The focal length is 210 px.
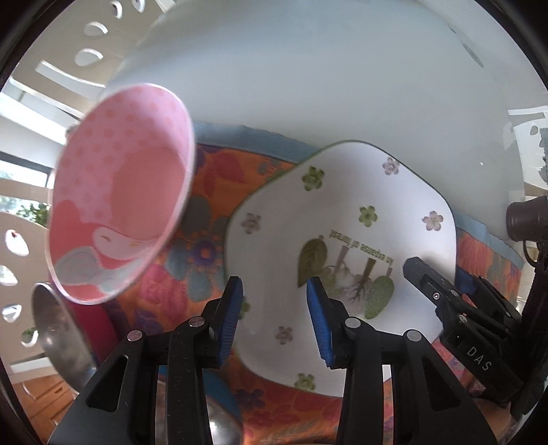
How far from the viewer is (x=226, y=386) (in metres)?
0.138

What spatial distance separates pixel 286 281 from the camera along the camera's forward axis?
0.136 meters

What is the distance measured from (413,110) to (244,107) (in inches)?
7.08

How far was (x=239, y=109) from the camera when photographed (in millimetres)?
157

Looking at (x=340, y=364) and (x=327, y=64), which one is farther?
(x=327, y=64)

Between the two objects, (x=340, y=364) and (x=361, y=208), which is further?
(x=361, y=208)

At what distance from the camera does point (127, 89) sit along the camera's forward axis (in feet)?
0.303

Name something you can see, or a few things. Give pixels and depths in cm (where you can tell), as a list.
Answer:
- white square plate (342, 219): 14.2 cm
- red dish (97, 328)
- pink bowl (120, 219): 14.0 cm
- dark brown cup (527, 219)
- steel bowl (58, 328)

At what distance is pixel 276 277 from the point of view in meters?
0.134

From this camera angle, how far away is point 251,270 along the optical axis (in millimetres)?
128

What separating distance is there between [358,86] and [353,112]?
40 mm

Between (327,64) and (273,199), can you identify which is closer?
(273,199)

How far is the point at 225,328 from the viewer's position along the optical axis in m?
0.078

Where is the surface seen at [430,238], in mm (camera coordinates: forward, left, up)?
(126, -120, -7)

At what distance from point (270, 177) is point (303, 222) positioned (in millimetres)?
42

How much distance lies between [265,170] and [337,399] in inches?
8.23

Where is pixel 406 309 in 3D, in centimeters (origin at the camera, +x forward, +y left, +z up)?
(13.5, -11.0, -6.6)

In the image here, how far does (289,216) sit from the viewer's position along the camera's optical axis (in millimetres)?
135
